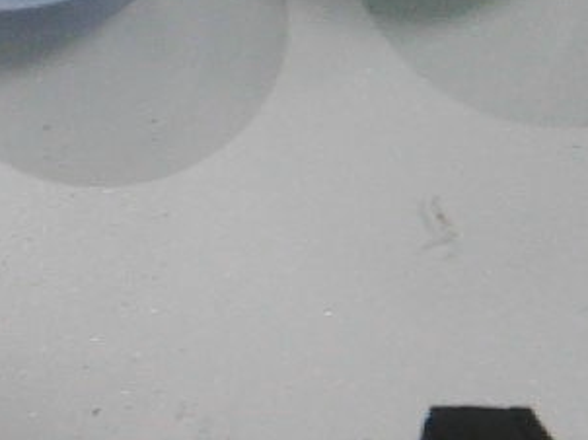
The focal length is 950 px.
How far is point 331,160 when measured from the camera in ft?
1.10

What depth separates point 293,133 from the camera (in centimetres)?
33.9

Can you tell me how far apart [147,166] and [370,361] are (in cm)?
10.1

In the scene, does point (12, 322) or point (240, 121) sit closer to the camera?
point (12, 322)

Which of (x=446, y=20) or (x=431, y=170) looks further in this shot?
(x=446, y=20)

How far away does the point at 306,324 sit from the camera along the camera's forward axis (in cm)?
31.5

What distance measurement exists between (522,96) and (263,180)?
9.8 centimetres

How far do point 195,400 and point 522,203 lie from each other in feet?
0.43

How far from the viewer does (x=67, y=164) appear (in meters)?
0.33

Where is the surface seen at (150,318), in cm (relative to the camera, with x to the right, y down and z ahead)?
(-4.7, 3.2, 31.1)

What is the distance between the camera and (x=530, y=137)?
13.59 inches

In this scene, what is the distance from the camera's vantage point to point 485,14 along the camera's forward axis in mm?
362

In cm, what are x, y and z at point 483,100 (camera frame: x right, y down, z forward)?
(6.7, -4.2, 34.9)

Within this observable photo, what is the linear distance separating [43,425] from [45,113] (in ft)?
0.36

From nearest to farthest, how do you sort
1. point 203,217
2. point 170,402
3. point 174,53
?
point 170,402 < point 203,217 < point 174,53

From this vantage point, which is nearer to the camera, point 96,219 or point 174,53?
point 96,219

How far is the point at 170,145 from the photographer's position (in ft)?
1.09

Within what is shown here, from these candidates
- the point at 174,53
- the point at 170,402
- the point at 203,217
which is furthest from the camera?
the point at 174,53

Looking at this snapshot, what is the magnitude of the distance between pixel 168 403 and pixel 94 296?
44 mm

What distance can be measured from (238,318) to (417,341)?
0.06 m

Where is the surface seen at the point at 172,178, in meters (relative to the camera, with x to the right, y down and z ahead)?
(-0.042, -0.015, 0.329)

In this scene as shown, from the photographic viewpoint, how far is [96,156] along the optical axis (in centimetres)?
33.0

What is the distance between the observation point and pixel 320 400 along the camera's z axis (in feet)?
1.00
